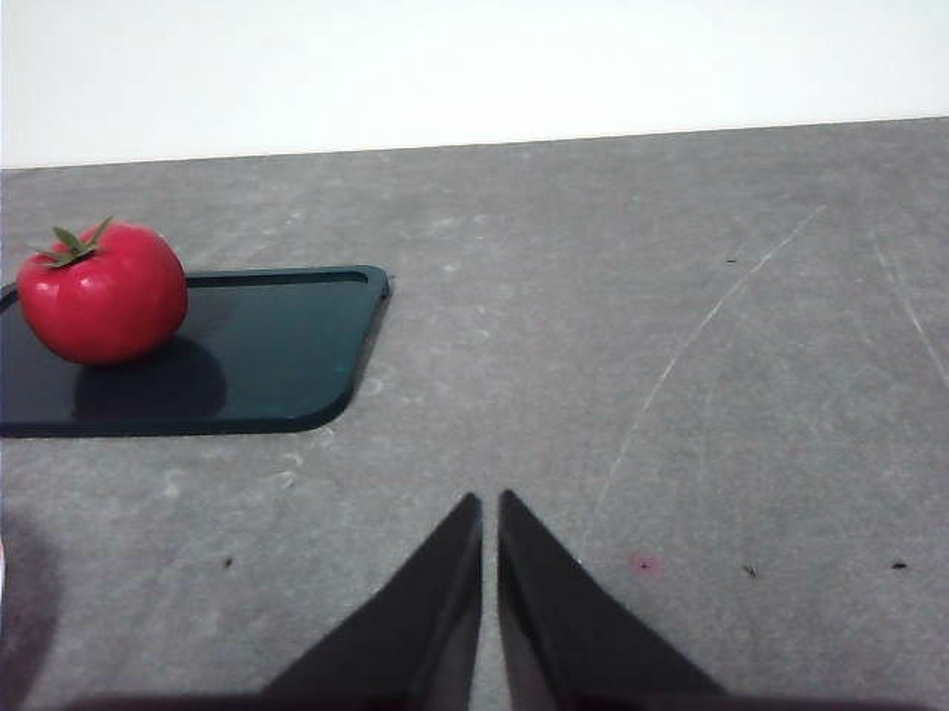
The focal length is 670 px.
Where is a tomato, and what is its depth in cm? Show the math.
Location: (104, 296)
Edge pixels: (91, 229), (115, 362)
Size in the image = √((115 - 91)² + (362 - 229)²) = 135 px
Actual size ≈ 7.4 cm
Depth = focal length × actual size / size in the image = 670 × 7.4 / 135 = 36.7 cm
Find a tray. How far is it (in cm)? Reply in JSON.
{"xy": [264, 354], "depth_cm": 37.5}
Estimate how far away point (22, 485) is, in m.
0.305
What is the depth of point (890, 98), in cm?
64.0
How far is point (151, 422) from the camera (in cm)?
32.7
